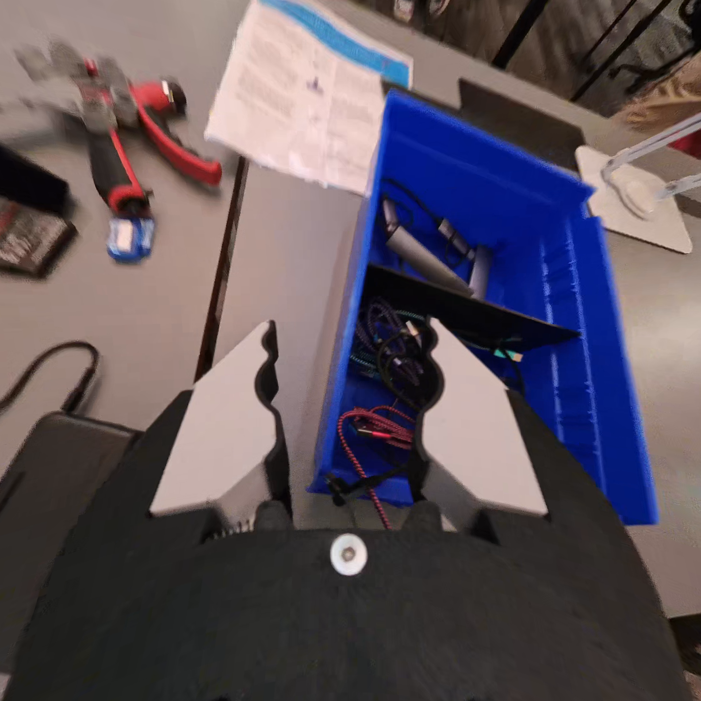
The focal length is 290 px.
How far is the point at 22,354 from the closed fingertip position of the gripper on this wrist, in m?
0.246

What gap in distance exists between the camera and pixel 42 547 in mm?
172

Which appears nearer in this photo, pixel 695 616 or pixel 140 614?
pixel 140 614

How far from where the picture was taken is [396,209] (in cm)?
31.0

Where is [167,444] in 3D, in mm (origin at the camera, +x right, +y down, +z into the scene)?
(-45, 23, 72)

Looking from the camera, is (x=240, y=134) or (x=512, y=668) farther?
(x=240, y=134)

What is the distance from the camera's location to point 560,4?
257.3cm

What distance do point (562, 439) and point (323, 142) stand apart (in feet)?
1.247

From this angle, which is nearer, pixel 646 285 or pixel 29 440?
pixel 29 440

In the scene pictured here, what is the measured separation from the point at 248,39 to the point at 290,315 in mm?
322

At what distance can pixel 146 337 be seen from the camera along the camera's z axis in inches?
9.39

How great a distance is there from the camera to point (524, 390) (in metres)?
0.275

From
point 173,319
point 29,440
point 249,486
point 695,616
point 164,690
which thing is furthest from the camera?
point 695,616

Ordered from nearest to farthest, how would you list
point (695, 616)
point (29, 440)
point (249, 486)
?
point (249, 486) → point (29, 440) → point (695, 616)

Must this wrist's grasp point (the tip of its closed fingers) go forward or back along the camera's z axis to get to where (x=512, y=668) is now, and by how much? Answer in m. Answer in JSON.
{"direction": "back", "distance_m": 0.113}

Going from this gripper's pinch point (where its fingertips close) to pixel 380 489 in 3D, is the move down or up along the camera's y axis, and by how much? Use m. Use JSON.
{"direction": "down", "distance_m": 0.106}

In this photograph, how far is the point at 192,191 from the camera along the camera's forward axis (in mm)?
289

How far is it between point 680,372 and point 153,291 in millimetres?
632

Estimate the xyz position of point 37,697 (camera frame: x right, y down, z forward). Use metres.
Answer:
(-0.041, 0.046, 0.039)

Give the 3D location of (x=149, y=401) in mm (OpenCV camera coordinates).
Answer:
(-154, 39, 226)

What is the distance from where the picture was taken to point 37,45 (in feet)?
0.920

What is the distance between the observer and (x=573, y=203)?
0.282 metres

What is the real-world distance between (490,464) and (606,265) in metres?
0.272

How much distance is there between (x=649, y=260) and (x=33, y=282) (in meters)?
0.751

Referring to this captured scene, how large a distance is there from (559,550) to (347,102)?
1.518 ft

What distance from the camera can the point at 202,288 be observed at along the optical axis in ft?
0.863

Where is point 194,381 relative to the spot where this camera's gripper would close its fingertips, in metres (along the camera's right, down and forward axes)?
(-0.128, 0.041, 0.088)
